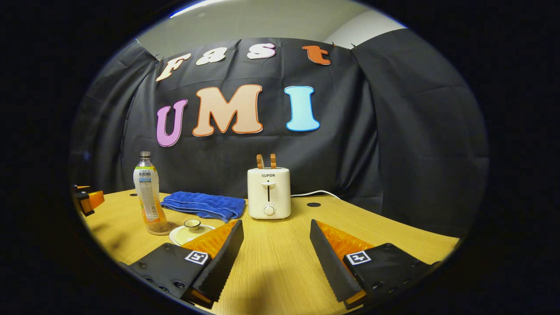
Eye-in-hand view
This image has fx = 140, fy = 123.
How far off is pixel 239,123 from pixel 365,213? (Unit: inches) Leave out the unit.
28.2
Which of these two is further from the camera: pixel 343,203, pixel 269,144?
pixel 269,144
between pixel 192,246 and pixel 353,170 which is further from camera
pixel 353,170
